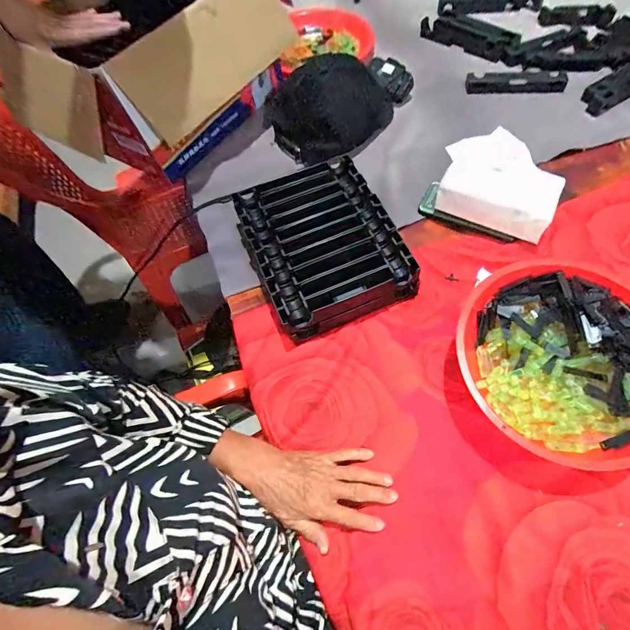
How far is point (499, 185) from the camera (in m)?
0.487
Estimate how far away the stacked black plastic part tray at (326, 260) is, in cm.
52.1
